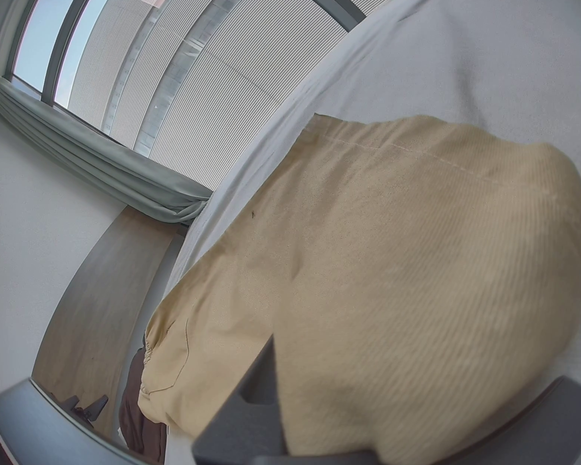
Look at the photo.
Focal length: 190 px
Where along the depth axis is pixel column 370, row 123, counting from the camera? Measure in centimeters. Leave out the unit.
15.6
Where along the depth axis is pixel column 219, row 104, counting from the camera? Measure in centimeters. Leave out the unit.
92.3
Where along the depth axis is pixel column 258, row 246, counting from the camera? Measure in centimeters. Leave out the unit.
20.4
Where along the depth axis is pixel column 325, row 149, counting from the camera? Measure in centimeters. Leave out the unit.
19.2
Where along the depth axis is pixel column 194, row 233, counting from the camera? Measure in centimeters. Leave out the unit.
86.3
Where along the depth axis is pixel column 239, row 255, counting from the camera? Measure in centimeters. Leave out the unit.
23.7
